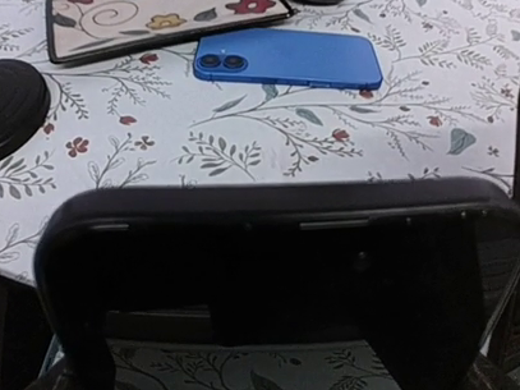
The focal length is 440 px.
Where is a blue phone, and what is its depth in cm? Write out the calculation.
Position in the image: (253, 55)
Endpoints: (196, 52), (377, 63)
Apparent span = √((377 − 196)² + (63 − 52)²) = 181 px
Physical span ≈ 14.5 cm
Depth = focal length × physical span / apparent span = 440 × 14.5 / 181 = 35.2 cm
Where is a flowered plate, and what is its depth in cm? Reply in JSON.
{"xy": [116, 4], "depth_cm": 38.4}
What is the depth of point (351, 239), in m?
0.052
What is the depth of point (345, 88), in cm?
32.6
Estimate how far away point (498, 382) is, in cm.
6.8
